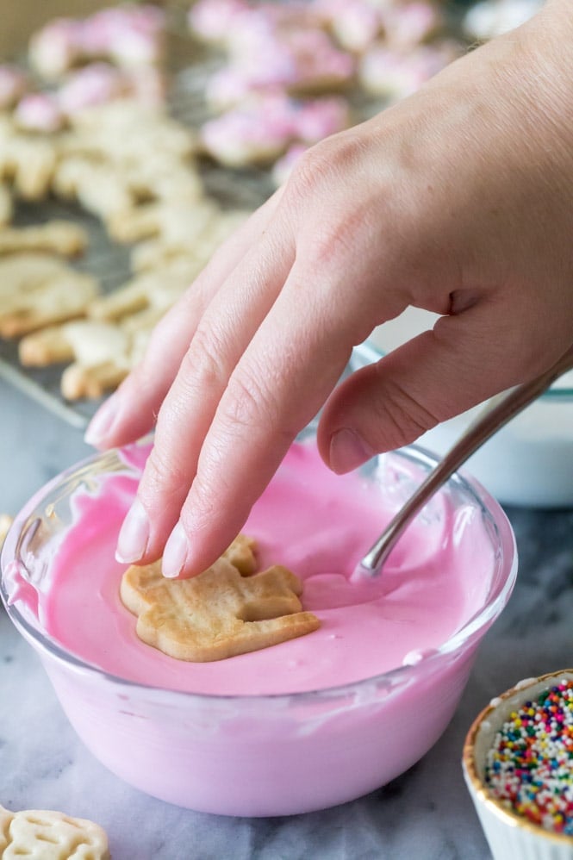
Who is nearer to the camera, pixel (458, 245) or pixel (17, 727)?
pixel (458, 245)

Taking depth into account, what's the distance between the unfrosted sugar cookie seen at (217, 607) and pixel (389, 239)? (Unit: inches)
4.0 in

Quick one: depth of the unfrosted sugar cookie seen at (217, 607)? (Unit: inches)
16.2 in

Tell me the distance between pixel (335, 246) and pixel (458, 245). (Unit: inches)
1.1 in

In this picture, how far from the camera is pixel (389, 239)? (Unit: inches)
14.5 in

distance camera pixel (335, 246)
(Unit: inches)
14.6 in

